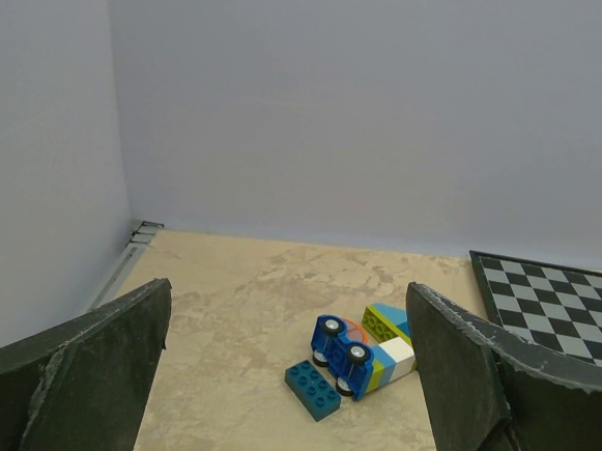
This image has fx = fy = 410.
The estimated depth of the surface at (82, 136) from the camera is 0.57m.
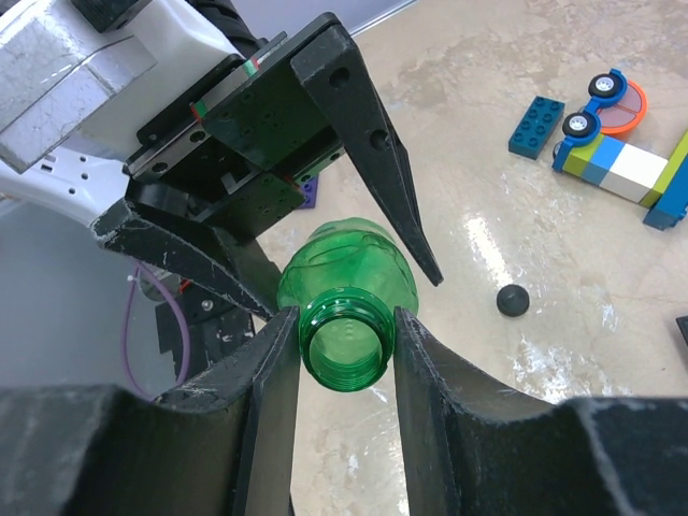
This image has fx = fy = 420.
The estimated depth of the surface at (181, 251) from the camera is 0.18m.
